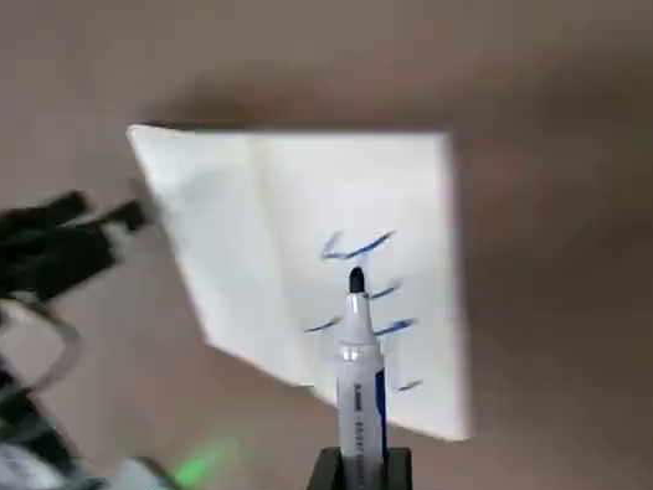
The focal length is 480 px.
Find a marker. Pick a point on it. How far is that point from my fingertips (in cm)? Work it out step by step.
Where the fingertips would meet: pixel (368, 468), depth ≈ 15.6 cm
Marker: pixel (361, 377), depth ≈ 13.2 cm
Forward = object depth - fingertip depth = 13.2 - 15.6 = -2.4 cm
Right of the fingertips ≈ -0.1 cm
Down from the fingertips ≈ -3.3 cm
Distance = sqrt(forward^2 + right^2 + down^2) = sqrt((-2.4)^2 + (-0.1)^2 + (-3.3)^2) = 4.1 cm
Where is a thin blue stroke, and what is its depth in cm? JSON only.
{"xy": [328, 253], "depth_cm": 31.3}
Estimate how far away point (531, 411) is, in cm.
29.1
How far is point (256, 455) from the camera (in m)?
0.584
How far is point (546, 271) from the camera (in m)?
0.238
